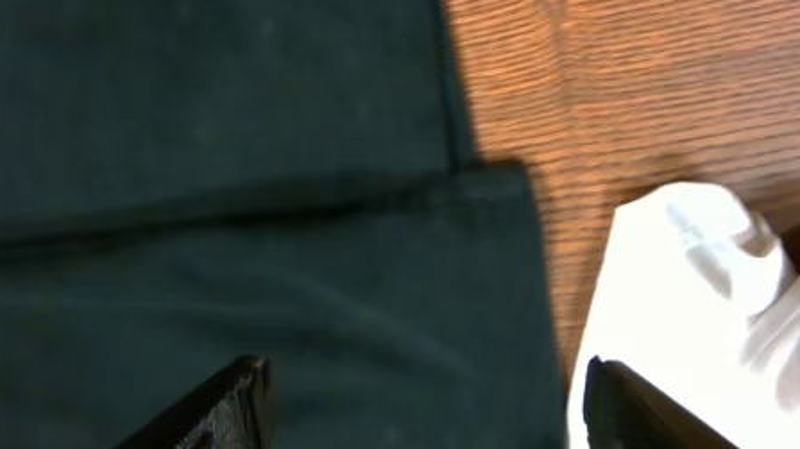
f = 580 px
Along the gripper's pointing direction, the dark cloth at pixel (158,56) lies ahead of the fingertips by 0.119 m.
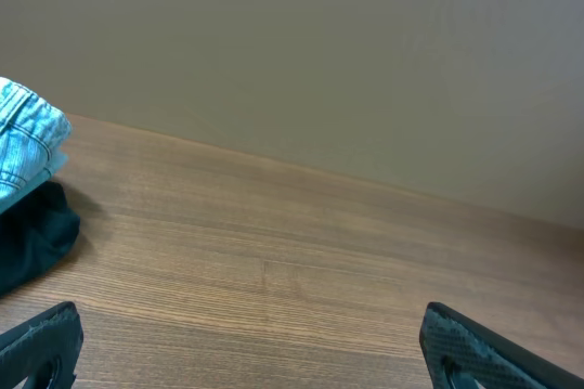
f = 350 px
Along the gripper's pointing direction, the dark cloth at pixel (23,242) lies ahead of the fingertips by 0.166 m.
